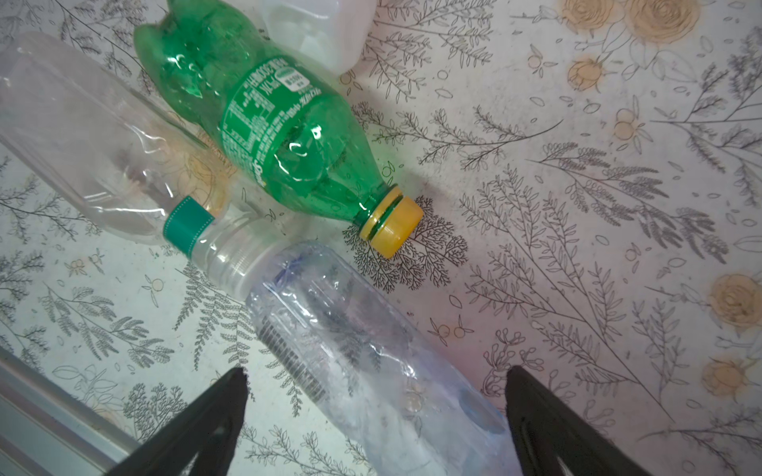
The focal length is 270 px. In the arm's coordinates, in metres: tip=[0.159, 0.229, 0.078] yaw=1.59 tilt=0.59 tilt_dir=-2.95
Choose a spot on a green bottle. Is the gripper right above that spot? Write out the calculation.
Green bottle: at (284, 126)
Spot straight below the gripper: (379, 359)
Offset right in the picture ≈ -0.037 m
Offset up in the picture ≈ 0.093 m
Picture right, in the arm's axes = (cos(yaw), sin(yaw)) = (cos(1.59), sin(1.59)) = (-0.019, 1.000)
Picture up, in the arm's axes = (-sin(yaw), cos(yaw)) = (-1.000, -0.019)
Move = offset right × picture right + offset up × picture up = -0.037 × (-0.019, 1.000) + 0.093 × (-1.000, -0.019) = (-0.092, -0.039) m
New position = tip + move = (0.159, 0.229) + (-0.092, -0.039) = (0.067, 0.190) m
Distance to move = √((-0.092)² + (-0.039)²) = 0.100 m
Lined up (within 0.02 m)? 0.100 ≥ 0.02, so no
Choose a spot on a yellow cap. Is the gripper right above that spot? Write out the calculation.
Yellow cap: at (406, 215)
Spot straight below the gripper: (379, 359)
Offset right in the picture ≈ 0.012 m
Offset up in the picture ≈ 0.060 m
Picture right, in the arm's axes = (cos(yaw), sin(yaw)) = (cos(1.59), sin(1.59)) = (-0.019, 1.000)
Picture up, in the arm's axes = (-sin(yaw), cos(yaw)) = (-1.000, -0.019)
Move = offset right × picture right + offset up × picture up = 0.012 × (-0.019, 1.000) + 0.060 × (-1.000, -0.019) = (-0.060, 0.011) m
New position = tip + move = (0.159, 0.229) + (-0.060, 0.011) = (0.099, 0.240) m
Distance to move = √((-0.060)² + 0.011²) = 0.061 m
Lined up (within 0.02 m)? 0.061 ≥ 0.02, so no
